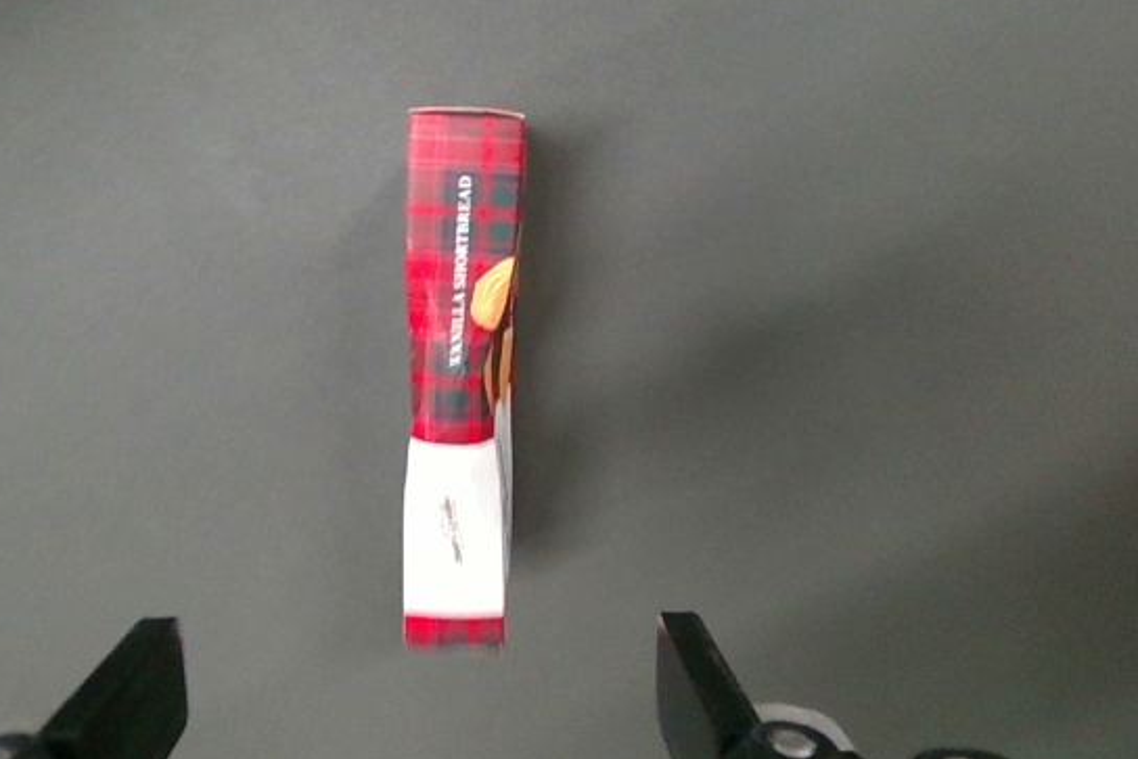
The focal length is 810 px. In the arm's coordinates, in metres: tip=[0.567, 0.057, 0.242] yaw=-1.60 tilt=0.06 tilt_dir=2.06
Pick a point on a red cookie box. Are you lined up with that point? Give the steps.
Red cookie box: at (465, 371)
Where the gripper would land: (458, 432)
Error right in the image ≈ 0.003 m
Error up in the image ≈ 0.023 m
Image right, in the arm's axes = (cos(yaw), sin(yaw)) = (cos(-1.60), sin(-1.60)) = (-0.029, -1.000)
Image up, in the arm's axes = (-sin(yaw), cos(yaw)) = (1.000, -0.029)
Move = error right × image right + error up × image up = 0.003 × (-0.029, -1.000) + 0.023 × (1.000, -0.029) = (0.023, -0.004) m
New position = tip + move = (0.567, 0.057) + (0.023, -0.004) = (0.590, 0.053) m
Distance to move = √(0.023² + (-0.004)²) = 0.023 m
Lined up (within 0.02 m)? 0.023 ≥ 0.02, so no
